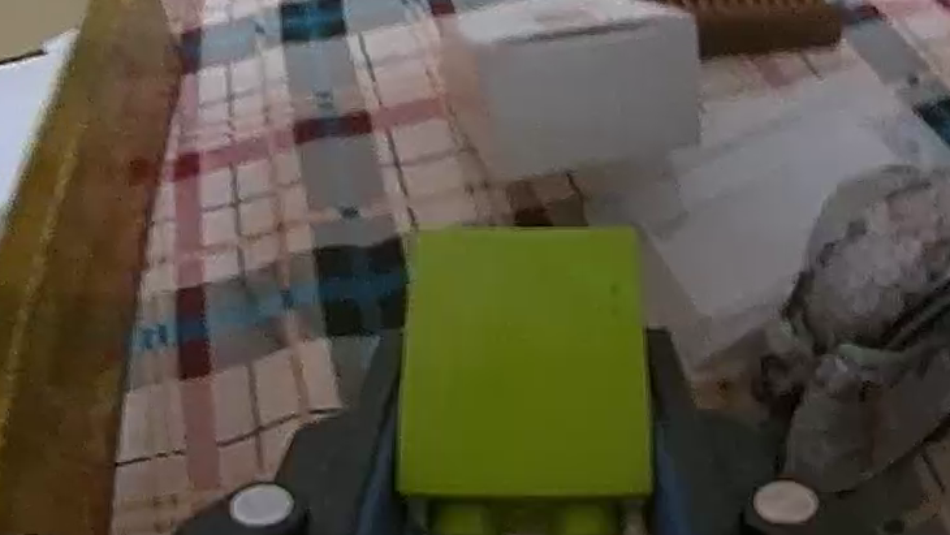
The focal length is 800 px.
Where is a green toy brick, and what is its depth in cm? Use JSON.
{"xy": [523, 365], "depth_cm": 9.7}
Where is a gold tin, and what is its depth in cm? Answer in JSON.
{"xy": [63, 255], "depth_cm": 13.3}
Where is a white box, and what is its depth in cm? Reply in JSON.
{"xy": [587, 98], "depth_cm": 14.0}
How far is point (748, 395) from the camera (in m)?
0.144
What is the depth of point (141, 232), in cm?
17.8
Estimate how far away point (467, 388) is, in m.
0.096
